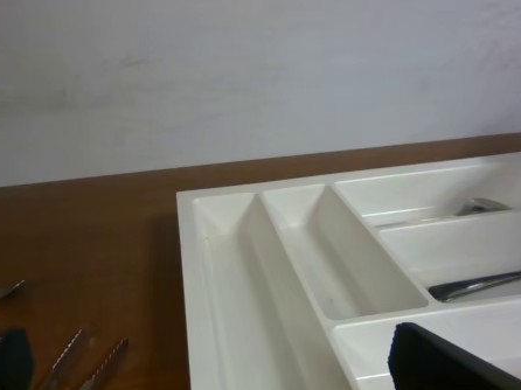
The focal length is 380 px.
<question>How far must you still advance to be level with the spoon at (458, 290)? Roughly is fine.</question>
<answer>202 millimetres</answer>
<question>What's the remaining forward stroke to the tray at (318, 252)? Roughly is fine.</question>
<answer>272 millimetres</answer>
<question>right of the claw: the spoon at (458, 290)?</question>
<answer>yes</answer>
<question>side-to-side offset of the tray from fingertips
Roughly is fine.</question>
<answer>right: 111 millimetres</answer>
